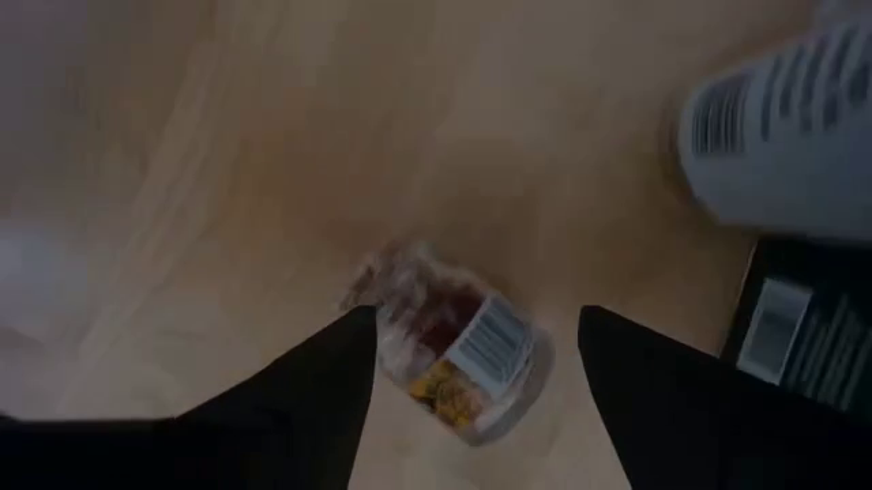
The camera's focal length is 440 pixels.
Query: Would turning the camera to the left make the dark tin at (805, 327) drift toward the edge of the frame? Return JSON.
Result: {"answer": "yes"}
Query: If the gripper swept sideways toward the barcode at (722, 120), which of its sides, right or left, would the gripper reach first, as seen from the camera? Return JSON.
Result: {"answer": "left"}
